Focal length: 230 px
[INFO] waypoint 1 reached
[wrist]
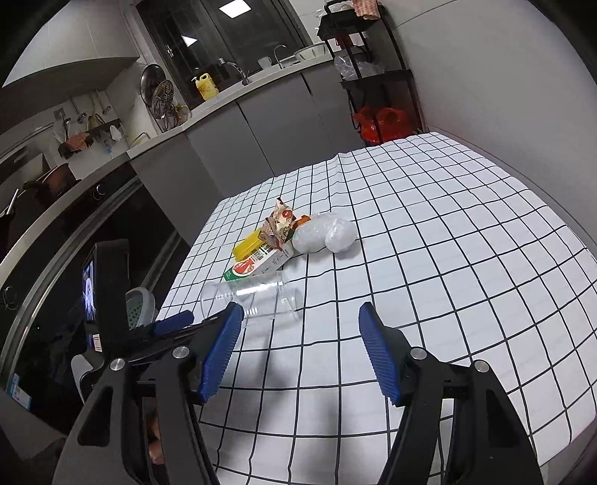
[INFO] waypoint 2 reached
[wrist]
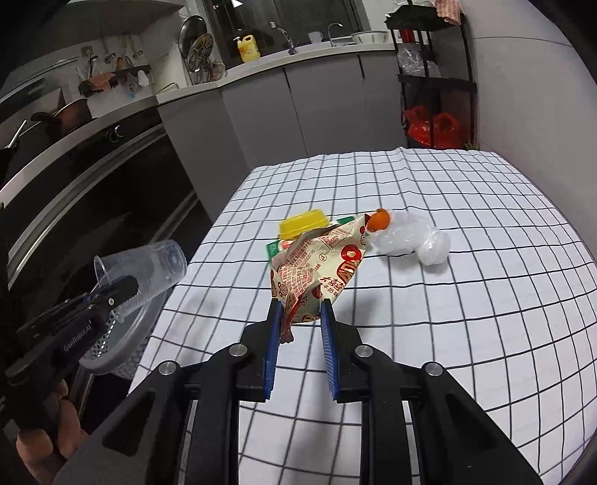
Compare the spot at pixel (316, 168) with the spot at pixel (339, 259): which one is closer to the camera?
Going with the spot at pixel (339, 259).
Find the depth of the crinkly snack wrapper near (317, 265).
Roughly 14.0cm.
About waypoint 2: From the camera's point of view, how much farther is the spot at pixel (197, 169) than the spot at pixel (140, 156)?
Close to 28.0cm.
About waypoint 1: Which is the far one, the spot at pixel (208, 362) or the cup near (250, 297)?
The cup near (250, 297) is more distant.
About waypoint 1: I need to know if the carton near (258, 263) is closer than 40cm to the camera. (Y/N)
Y.
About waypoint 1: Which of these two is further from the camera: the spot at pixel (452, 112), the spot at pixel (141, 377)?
The more distant is the spot at pixel (452, 112).
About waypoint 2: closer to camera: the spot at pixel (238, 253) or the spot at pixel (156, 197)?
Going with the spot at pixel (238, 253).
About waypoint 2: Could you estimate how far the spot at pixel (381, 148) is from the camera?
I'd estimate 103.2cm.
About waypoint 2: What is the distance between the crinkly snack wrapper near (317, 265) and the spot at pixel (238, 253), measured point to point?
They're about 22.5cm apart.
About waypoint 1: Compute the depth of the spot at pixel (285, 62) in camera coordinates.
116.6cm, roughly.
